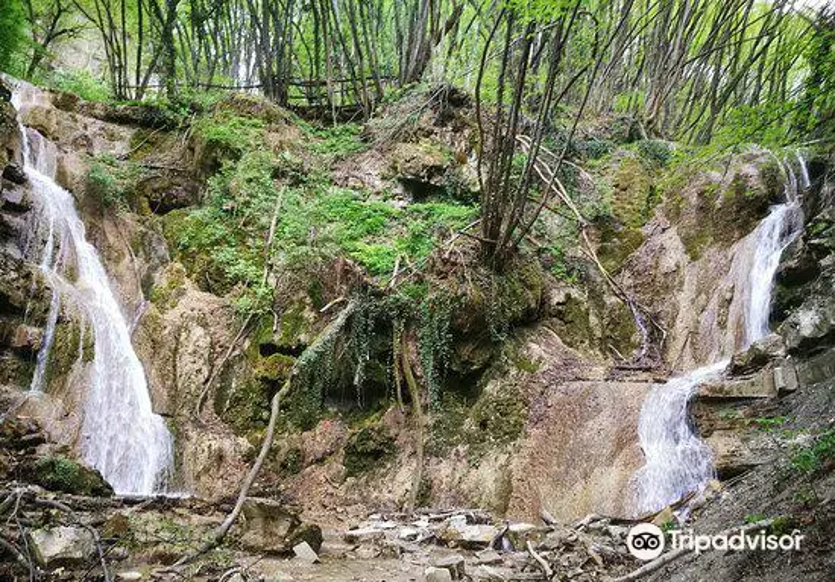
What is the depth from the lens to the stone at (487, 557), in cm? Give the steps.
Edge pixels: (475, 557), (501, 556)
Physical span across the line of sight ≈ 22.9 cm
Span in pixels = √((501 - 475)² + (557 - 556)²) = 26 px
Focal length ≈ 600 px
Depth = focal length · physical span / span in pixels = 600 · 22.9 / 26 = 528.5 cm
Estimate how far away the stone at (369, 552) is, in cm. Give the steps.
Edge pixels: (354, 551), (380, 551)
Physical span across the line of sight ≈ 24.9 cm
Span in pixels = 380 - 354 = 26 px
Depth = focal length · physical span / span in pixels = 600 · 24.9 / 26 = 574.6 cm
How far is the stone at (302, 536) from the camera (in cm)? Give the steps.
Edge pixels: (289, 539), (323, 539)
Physical span across the line of sight ≈ 31.5 cm
Span in pixels = 323 - 289 = 34 px
Depth = focal length · physical span / span in pixels = 600 · 31.5 / 34 = 555.9 cm
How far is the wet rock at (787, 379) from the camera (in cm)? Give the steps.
Edge pixels: (784, 362), (784, 395)
Physical span across the line of sight ≈ 33.3 cm
Span in pixels = 395 - 362 = 33 px
Depth = focal length · physical span / span in pixels = 600 · 33.3 / 33 = 605.5 cm
